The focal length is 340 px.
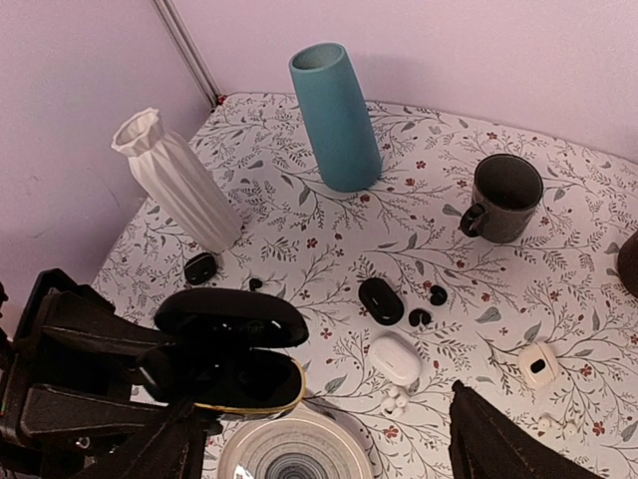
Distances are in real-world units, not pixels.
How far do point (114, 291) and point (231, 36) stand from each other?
0.561 metres

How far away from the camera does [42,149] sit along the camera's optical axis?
1.525ft

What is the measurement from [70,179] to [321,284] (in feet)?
1.733

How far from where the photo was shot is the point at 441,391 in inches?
13.59

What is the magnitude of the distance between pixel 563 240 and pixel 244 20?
0.675 metres

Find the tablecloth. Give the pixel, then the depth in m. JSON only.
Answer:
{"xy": [558, 289], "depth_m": 0.362}

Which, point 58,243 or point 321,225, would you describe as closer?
point 321,225

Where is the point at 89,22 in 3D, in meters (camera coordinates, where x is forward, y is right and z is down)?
(0.456, -0.442, -0.412)

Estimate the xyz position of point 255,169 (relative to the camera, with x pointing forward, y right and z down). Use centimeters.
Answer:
(60.2, -11.7, -12.4)

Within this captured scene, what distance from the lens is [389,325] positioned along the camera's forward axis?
401 millimetres

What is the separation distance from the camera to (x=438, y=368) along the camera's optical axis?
360 millimetres

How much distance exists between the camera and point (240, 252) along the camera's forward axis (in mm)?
514

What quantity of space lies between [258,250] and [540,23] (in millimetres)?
539

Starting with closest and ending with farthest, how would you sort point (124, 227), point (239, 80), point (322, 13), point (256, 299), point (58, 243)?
point (256, 299)
point (322, 13)
point (58, 243)
point (124, 227)
point (239, 80)

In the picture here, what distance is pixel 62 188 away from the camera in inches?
20.67

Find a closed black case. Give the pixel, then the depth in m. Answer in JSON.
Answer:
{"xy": [381, 300], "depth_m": 0.399}

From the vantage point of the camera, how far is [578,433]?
26.8 centimetres

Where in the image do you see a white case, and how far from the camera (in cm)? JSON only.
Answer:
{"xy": [394, 360], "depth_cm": 35.7}

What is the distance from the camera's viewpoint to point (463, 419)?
85 millimetres

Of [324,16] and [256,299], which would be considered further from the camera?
[324,16]
